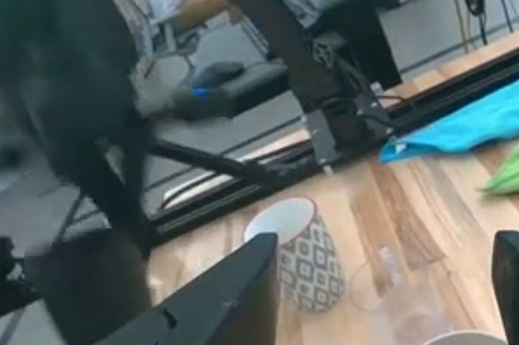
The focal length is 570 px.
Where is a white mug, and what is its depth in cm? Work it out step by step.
Position in the image: (309, 272)
Edge pixels: (268, 206), (337, 302)
Size in the image = sqrt((337 - 268)^2 + (302 - 206)^2) = 118 px
Physical size ≈ 12.8 cm
Depth = focal length * physical size / size in the image = 570 * 12.8 / 118 = 61.8 cm
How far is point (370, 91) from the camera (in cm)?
96.1
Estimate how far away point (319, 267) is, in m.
0.584
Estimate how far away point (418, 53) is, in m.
3.551
